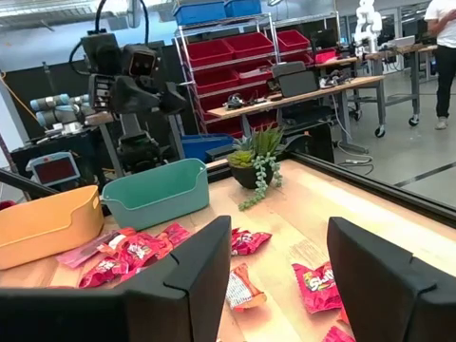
the red packet at 321,297 lateral offset from jaws ... 60 mm to the right
hand-cam up/down offset from the gripper axis to the red packet at 321,297 ... 175 mm down
fingertips to the red packet at 321,297 along approach axis ... 153 mm
